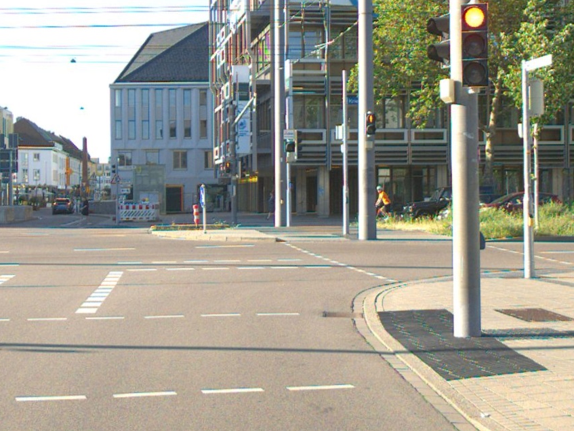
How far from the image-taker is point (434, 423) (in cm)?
737

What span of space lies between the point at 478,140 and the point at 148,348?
58.9 metres

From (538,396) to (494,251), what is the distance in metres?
17.8

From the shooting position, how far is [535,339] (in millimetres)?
11027

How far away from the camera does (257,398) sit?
26.5 ft

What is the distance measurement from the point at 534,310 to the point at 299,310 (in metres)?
2.89

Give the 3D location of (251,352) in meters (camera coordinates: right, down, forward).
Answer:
(-0.33, 1.22, 10.29)

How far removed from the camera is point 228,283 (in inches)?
699

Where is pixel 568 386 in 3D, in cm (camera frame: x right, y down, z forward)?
(213, 123, 845)

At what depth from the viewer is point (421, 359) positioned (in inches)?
392

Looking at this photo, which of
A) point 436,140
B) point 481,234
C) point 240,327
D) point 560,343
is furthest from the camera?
point 436,140

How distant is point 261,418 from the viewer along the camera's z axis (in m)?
7.41

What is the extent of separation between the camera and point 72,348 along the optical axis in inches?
412

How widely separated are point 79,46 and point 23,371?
2562cm

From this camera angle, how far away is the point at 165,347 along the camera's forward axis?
10499mm

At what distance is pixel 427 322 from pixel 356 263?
9.57 meters

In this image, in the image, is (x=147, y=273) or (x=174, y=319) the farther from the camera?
(x=147, y=273)

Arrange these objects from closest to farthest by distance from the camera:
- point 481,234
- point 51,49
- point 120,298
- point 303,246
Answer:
1. point 120,298
2. point 303,246
3. point 481,234
4. point 51,49

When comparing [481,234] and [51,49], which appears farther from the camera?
[51,49]

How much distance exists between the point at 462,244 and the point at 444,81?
121ft

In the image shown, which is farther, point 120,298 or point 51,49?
point 51,49

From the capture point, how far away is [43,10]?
33253 millimetres

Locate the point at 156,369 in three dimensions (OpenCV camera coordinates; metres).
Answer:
(-1.11, 1.25, 9.27)
